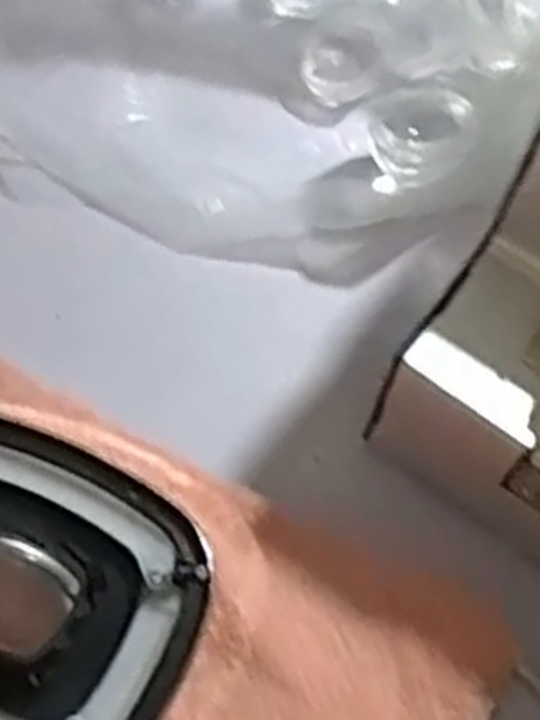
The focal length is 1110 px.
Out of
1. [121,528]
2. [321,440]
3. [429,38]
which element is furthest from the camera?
[429,38]

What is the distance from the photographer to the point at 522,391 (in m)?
0.34

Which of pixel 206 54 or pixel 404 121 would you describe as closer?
pixel 404 121

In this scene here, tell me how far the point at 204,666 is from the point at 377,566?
67 mm

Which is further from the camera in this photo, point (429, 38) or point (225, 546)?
point (429, 38)

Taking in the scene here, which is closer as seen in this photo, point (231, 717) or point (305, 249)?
point (231, 717)

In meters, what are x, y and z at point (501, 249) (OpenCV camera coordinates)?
(0.074, -0.036, 0.353)

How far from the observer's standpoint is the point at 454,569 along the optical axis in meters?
0.39

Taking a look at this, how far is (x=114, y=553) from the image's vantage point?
35.9cm

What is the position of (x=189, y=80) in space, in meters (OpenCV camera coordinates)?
(-0.035, -0.122, 0.473)

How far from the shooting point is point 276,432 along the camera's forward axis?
41.2cm

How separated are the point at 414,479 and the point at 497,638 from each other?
0.197 feet

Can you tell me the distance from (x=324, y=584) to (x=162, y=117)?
0.660 feet

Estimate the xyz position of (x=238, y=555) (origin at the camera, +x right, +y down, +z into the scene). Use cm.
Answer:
(-1.1, 6.6, 38.4)

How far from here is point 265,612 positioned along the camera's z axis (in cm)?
37.9

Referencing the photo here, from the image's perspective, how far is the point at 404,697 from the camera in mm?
373

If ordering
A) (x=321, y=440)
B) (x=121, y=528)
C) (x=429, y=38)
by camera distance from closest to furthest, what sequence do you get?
(x=121, y=528) < (x=321, y=440) < (x=429, y=38)

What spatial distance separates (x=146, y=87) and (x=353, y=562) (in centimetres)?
21.5

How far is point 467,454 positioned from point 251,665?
0.10m

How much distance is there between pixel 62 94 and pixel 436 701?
0.901ft

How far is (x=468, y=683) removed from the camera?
37.6 centimetres

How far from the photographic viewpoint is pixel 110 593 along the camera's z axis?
0.35 meters

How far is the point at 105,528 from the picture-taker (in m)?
0.36
